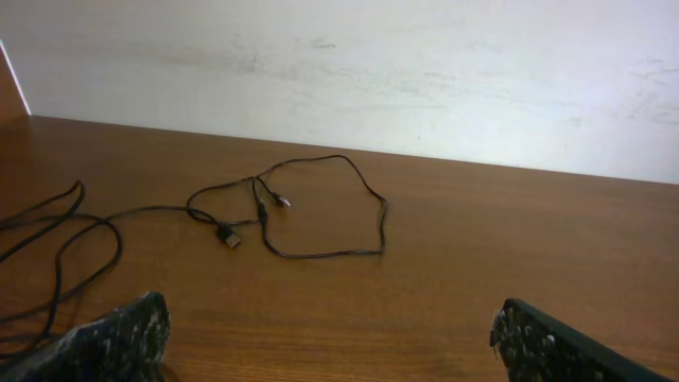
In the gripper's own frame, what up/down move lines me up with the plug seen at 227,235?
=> Down by 13.9 centimeters
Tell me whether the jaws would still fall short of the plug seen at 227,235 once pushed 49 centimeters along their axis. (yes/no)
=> No
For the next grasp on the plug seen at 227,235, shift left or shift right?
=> Left
